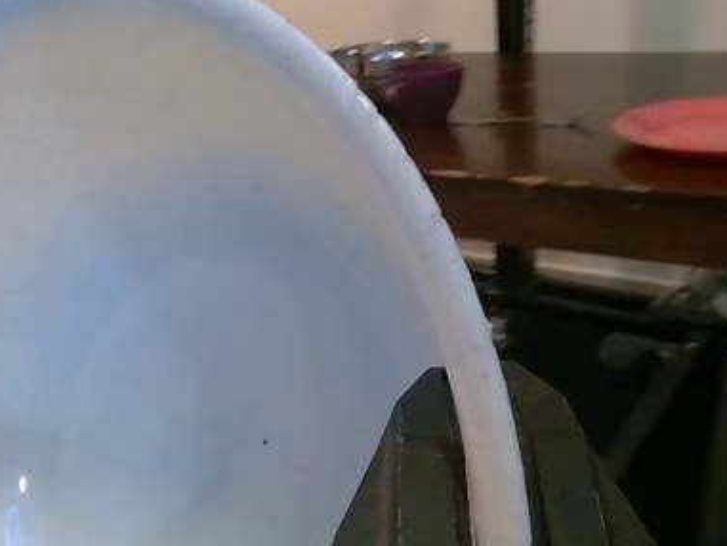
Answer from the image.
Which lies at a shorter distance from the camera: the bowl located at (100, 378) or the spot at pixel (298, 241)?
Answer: The spot at pixel (298, 241) is closer.
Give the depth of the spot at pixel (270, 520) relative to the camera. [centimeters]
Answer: The depth is 12.6 cm.
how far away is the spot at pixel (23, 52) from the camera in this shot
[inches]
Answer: Maybe 4.5 in.
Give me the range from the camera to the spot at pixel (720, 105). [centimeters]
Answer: 76.2 cm.
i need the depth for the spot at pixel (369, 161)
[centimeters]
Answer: Around 7.4 cm.
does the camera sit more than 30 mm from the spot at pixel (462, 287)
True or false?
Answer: True
